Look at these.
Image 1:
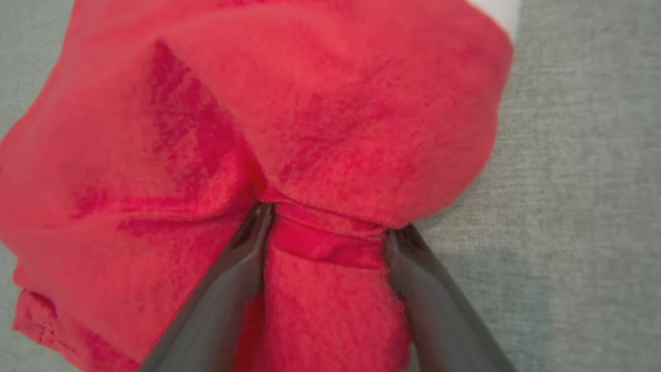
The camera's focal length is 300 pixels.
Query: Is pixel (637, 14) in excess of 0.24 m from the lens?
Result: no
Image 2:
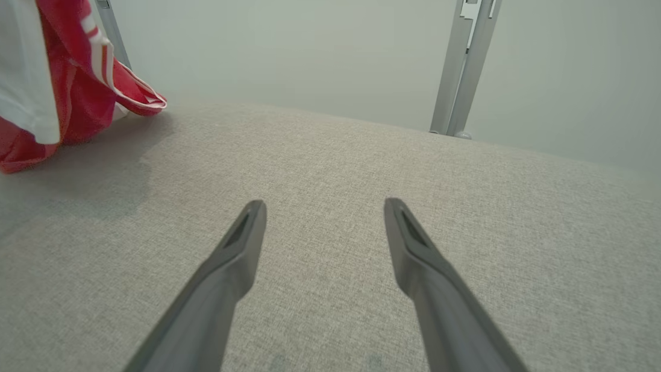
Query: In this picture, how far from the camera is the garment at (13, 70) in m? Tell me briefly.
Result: 0.183 m.
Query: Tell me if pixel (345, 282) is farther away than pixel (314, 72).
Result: no
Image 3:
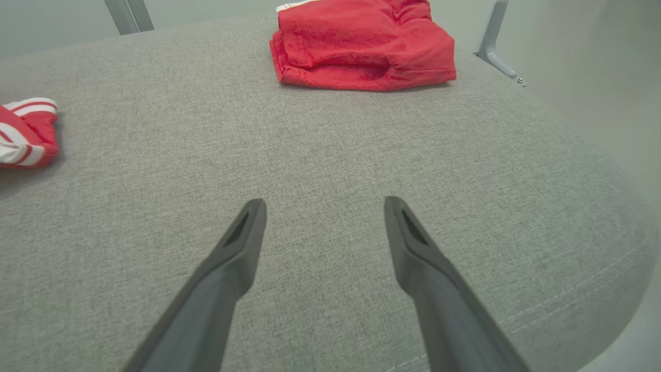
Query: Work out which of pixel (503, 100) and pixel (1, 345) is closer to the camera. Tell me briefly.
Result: Pixel (1, 345).
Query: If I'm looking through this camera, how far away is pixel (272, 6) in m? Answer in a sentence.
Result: The depth is 0.697 m.
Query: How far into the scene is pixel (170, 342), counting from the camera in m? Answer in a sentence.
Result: It's 0.057 m away.
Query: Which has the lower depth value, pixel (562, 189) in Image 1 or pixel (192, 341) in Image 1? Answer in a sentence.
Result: Pixel (192, 341) in Image 1 is closer to the camera.
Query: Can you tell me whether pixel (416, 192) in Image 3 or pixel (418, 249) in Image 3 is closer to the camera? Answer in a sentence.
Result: Pixel (418, 249) in Image 3 is in front.
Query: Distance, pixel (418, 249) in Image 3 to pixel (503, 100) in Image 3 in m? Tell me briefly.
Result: Roughly 0.241 m in a straight line.
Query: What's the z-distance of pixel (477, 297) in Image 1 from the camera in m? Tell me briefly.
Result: Roughly 0.092 m from the viewpoint.
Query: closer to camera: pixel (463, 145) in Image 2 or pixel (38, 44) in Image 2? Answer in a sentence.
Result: Pretty sure it's pixel (38, 44) in Image 2.
